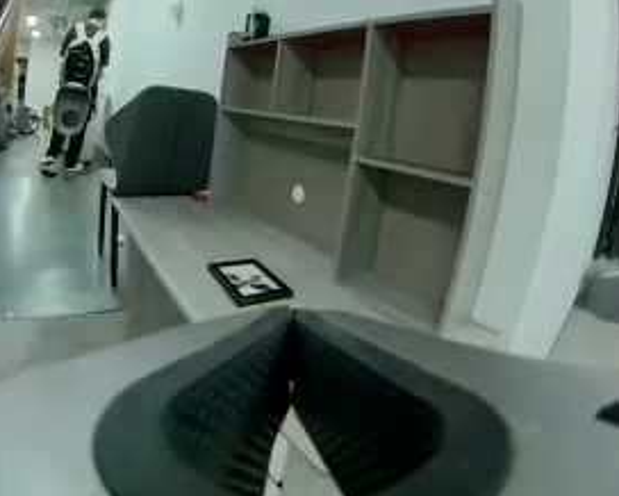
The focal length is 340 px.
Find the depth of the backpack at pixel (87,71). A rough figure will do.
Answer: 2.29 meters.
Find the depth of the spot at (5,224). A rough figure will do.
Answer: 1.57 meters.
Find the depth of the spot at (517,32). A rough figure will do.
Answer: 0.48 meters.
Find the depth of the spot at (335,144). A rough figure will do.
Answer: 0.86 meters.
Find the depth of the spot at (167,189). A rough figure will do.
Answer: 1.23 meters.
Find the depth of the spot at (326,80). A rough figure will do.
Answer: 0.86 meters.
